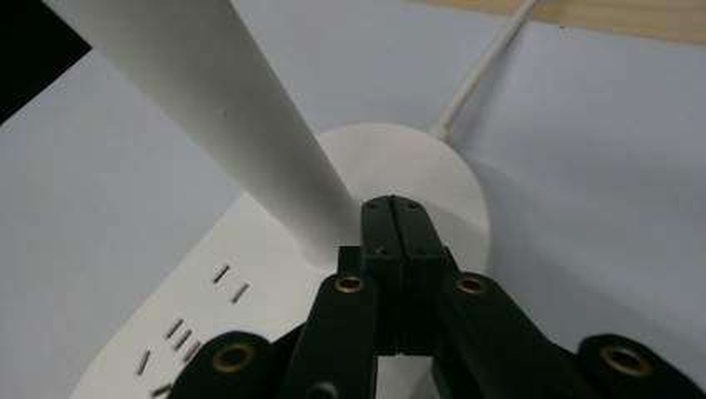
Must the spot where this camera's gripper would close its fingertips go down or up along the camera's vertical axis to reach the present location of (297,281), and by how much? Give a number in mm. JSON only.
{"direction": "down", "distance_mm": 21}

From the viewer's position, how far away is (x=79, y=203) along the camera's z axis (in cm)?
24.2

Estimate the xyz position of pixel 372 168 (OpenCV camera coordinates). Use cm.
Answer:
(0.7, -1.1, 13.5)

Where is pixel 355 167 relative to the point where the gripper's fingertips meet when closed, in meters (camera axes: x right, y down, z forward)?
(-0.008, -0.019, 0.026)

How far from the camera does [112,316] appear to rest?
0.182 metres

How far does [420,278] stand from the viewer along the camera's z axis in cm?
7.1

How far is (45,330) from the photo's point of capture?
19.2 centimetres

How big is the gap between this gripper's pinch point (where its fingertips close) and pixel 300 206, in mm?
29

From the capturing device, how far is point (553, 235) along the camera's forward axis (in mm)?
131

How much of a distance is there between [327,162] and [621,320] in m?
0.103

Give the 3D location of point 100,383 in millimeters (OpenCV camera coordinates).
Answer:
(-89, 65, 127)

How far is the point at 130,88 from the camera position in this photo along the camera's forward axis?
0.302m

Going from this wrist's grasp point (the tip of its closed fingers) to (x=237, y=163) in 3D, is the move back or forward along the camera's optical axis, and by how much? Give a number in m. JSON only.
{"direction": "back", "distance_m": 0.033}

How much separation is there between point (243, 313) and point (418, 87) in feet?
0.460

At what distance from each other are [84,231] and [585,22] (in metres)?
0.309

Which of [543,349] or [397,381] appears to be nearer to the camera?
[543,349]

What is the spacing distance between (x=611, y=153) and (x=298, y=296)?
0.130m

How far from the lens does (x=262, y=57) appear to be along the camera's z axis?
0.070m

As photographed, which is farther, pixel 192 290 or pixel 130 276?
pixel 130 276

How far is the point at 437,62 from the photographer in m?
0.197

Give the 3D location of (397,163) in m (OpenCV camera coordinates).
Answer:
(0.016, -0.013, 0.133)

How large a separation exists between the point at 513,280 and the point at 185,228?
0.534 ft

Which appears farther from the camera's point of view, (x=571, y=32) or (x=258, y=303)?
(x=571, y=32)

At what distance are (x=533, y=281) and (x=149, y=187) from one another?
0.715ft

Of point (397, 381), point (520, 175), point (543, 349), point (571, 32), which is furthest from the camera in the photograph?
point (571, 32)

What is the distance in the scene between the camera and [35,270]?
221mm

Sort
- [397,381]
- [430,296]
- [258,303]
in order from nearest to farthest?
[430,296], [397,381], [258,303]
